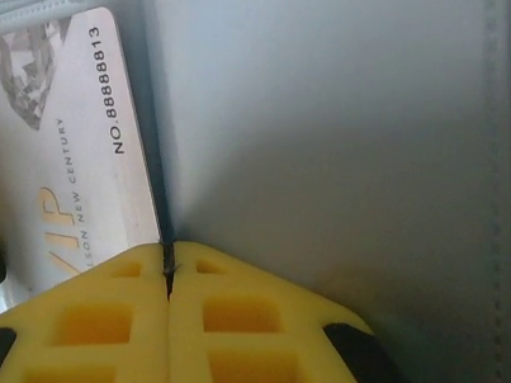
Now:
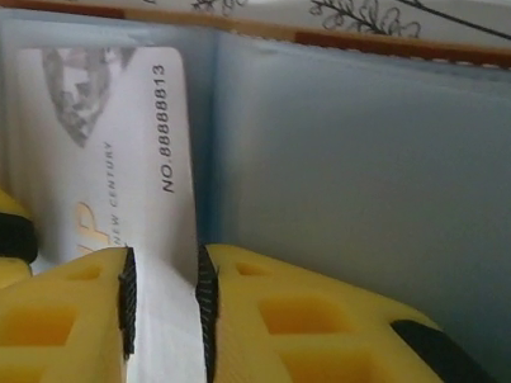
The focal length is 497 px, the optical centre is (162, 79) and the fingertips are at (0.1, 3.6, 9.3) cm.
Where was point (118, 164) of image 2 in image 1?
[71, 138]
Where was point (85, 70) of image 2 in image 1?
[30, 50]
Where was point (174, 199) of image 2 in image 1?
[126, 160]
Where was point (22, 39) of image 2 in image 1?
out of view
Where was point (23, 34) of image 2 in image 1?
out of view
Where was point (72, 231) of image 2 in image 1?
[39, 220]
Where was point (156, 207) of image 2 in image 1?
[111, 172]
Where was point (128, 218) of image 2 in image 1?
[87, 192]
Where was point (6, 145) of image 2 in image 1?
out of view
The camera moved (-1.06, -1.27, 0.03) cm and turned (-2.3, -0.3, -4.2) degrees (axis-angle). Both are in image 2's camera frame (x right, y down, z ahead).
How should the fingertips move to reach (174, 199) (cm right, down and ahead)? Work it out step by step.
Same point in image 1: (126, 160)
Lens distortion: small
Without the rotation = (126, 160) rotated by (2.3, 0.3, 4.2) degrees = (124, 137)
Shift in y = 137 − 199 = -62 px
Pixels from centre = 137 − 79 = 58 px
Depth = (focal length × move down − pixels from centre × move ahead) / shift = (497 × (-1.27) − 58 × 0.03) / (-62) = (-631.19 − 1.74) / (-62) = -632.93 / (-62) = 10.2 cm
Right of the camera = (x − centre x) × depth / focal length = (174 − 162) × 10.2 / 497 = 0.2 cm
Down from the camera = (y − centre y) × depth / focal length = (199 − 79) × 10.2 / 497 = 2.5 cm
From the fingertips = (right, down, depth) − fingertips = (0.2, 2.5, 10.2) − (0.1, 3.6, 9.3) = (0.1, -1.1, 0.9) cm
If I closed now, would that point be between the fingertips? maybe
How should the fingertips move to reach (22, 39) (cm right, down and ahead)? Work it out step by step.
Same point in image 1: out of view, so can't triangulate
Estimated depth ≈ 12.8 cm
Right of the camera = (x − centre x) × depth / focal length = (22 − 162) × 12.8 / 497 = -3.6 cm
Down from the camera = (y − centre y) × depth / focal length = (39 − 79) × 12.8 / 497 = -1.0 cm
From the fingertips = (right, down, depth) − fingertips = (-3.6, -1.0, 12.8) − (0.1, 3.6, 9.3) = (-3.7, -4.6, 3.5) cm
If I closed now, would that point be between the fingertips? no
